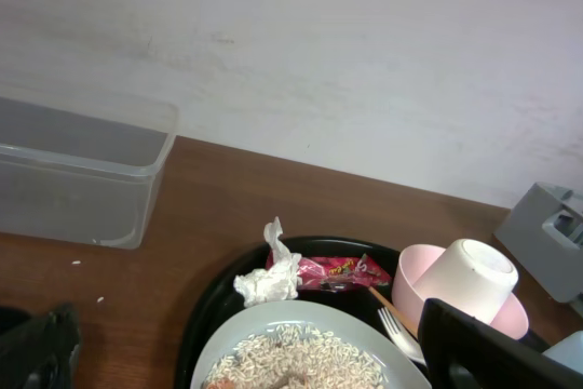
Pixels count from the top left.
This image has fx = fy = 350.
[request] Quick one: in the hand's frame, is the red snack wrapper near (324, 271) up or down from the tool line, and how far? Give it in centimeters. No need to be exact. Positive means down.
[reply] 16
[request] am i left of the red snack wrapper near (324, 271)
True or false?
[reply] True
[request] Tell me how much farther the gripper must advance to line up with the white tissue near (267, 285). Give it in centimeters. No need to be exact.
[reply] 19
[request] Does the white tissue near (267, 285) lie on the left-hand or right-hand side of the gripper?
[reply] right
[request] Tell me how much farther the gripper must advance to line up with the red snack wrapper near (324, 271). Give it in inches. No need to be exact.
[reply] 9
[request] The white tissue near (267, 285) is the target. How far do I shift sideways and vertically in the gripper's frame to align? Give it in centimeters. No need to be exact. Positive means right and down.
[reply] (1, 15)
